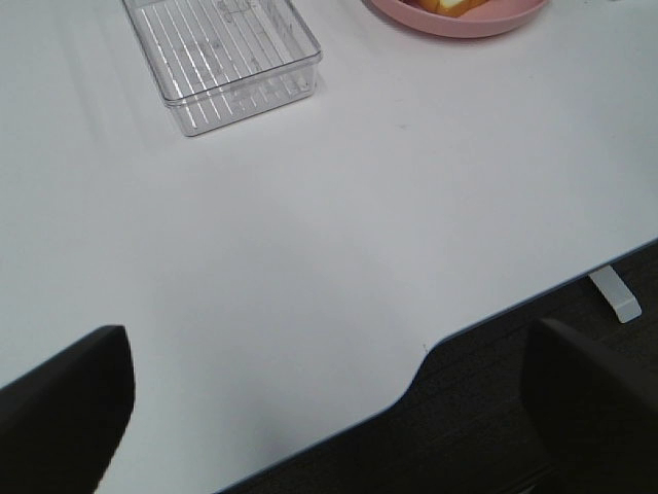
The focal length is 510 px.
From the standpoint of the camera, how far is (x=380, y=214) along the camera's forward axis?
396 millimetres

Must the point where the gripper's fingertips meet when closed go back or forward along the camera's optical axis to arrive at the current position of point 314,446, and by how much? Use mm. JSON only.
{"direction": "forward", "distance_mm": 198}

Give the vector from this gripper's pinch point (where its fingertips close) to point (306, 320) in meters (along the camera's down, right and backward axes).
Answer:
(0.035, -0.014, -0.233)

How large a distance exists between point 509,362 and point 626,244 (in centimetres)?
76.4

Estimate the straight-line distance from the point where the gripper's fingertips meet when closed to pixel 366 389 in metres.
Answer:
0.227

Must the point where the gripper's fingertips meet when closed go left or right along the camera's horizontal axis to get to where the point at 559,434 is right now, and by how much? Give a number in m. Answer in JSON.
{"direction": "right", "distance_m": 0.048}

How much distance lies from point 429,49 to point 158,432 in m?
0.393

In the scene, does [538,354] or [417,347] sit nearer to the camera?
[538,354]

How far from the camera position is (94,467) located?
0.335 feet

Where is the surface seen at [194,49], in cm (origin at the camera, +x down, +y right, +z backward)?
(-16.4, -12.4, -47.8)

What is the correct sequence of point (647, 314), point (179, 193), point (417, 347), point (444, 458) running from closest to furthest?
point (417, 347)
point (179, 193)
point (444, 458)
point (647, 314)

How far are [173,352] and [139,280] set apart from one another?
6.1 centimetres

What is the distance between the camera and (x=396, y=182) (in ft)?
1.348

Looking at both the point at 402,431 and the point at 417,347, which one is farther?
the point at 402,431

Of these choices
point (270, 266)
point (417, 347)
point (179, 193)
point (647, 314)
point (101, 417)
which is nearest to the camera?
point (101, 417)

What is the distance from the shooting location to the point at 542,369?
11.2cm

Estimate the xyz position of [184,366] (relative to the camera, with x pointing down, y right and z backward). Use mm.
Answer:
(94, -94, -338)

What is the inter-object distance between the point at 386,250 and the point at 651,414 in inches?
11.92

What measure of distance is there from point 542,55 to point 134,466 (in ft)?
1.556

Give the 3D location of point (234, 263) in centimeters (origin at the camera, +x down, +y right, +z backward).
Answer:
(2.9, -6.8, -37.4)

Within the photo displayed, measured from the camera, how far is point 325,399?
329mm

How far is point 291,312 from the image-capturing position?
35.7 cm

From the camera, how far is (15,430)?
0.254 ft

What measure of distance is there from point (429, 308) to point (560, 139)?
0.197m

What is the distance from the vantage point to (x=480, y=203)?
40.3 centimetres

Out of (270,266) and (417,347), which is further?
(270,266)

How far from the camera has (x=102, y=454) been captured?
0.105 meters
